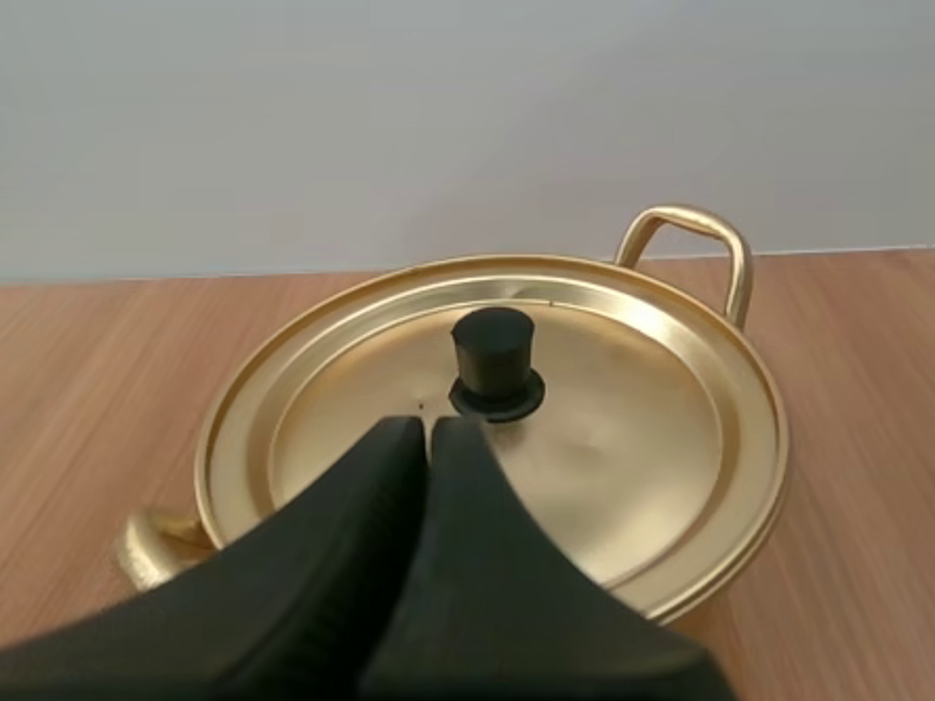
The real width of the black knob at (498, 386) is roughly 1.9 cm.
At its longest, the black knob at (498, 386) measures roughly 3.1 cm.
